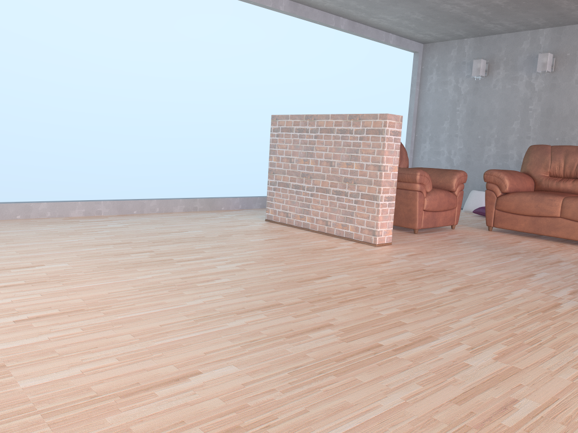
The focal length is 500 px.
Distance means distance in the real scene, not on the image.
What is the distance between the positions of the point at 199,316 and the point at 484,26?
237 inches

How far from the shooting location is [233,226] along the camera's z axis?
4.61 metres

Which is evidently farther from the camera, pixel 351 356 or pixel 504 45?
pixel 504 45

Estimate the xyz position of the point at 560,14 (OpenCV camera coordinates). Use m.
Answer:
(3.14, -2.34, 5.80)

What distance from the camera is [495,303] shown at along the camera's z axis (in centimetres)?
263

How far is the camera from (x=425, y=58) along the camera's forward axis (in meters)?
7.75

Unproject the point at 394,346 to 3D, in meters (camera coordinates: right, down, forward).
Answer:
(0.41, 0.51, 1.96)

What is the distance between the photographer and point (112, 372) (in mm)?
1593

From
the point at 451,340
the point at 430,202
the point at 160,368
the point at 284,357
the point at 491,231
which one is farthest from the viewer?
the point at 491,231

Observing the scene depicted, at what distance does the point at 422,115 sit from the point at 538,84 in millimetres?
1761

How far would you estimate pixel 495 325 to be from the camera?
228 cm

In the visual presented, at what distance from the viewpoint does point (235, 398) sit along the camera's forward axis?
148cm

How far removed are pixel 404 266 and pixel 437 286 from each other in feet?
1.57

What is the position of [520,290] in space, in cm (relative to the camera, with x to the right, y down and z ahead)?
(135, 43, 293)

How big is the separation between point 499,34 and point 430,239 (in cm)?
394

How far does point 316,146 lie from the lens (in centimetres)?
448

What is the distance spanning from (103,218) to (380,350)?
342 centimetres

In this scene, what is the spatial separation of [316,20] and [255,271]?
4.30 metres

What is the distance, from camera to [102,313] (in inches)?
83.5

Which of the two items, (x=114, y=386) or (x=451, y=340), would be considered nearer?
(x=114, y=386)

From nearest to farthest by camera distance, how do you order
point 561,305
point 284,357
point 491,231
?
point 284,357 < point 561,305 < point 491,231

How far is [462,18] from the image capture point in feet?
20.4

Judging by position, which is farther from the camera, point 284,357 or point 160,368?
point 284,357
